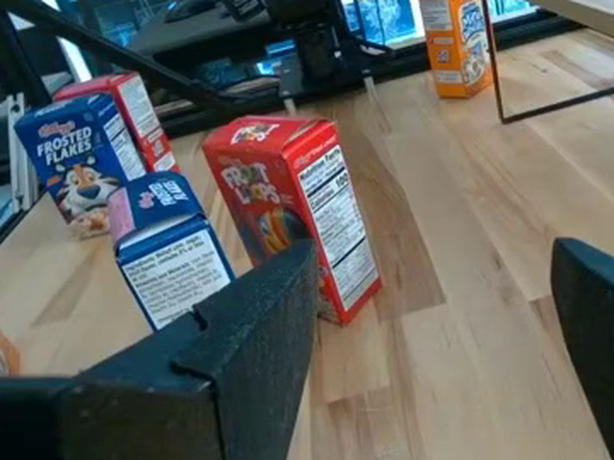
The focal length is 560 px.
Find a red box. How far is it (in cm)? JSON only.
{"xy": [273, 155], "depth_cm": 28.9}
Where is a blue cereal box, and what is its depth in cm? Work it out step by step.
Position in the image: (176, 270)
Edges: (120, 268), (208, 224)
Apparent size = sqrt((208 - 120)^2 + (268 - 224)^2) = 98 px
Physical size ≈ 3.9 cm
Distance from the camera = focal length * physical size / apparent size = 560 * 3.9 / 98 = 22.3 cm
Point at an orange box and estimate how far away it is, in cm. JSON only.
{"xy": [452, 12], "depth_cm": 58.1}
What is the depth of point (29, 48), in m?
0.754
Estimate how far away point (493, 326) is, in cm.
31.2
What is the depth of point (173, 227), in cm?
23.5
